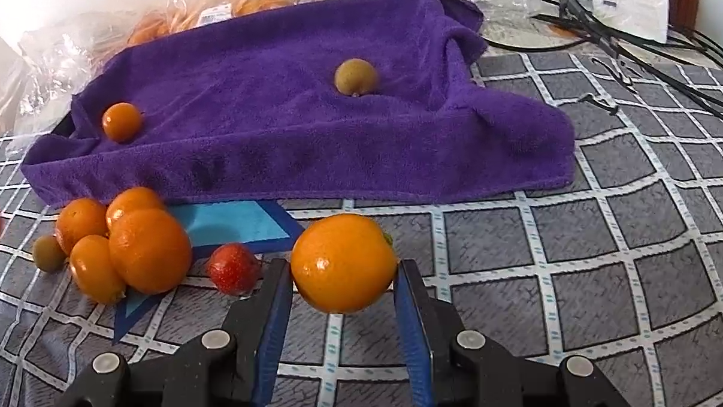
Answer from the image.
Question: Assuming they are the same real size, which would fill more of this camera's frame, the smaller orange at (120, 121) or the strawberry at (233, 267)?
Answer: The strawberry.

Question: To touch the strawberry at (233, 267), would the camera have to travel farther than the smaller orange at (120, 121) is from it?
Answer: No.

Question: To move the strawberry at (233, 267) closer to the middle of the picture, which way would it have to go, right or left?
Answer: Right.

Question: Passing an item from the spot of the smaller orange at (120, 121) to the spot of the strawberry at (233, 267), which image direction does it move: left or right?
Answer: Right.

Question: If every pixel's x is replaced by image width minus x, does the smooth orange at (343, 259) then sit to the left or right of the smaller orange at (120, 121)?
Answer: Left.

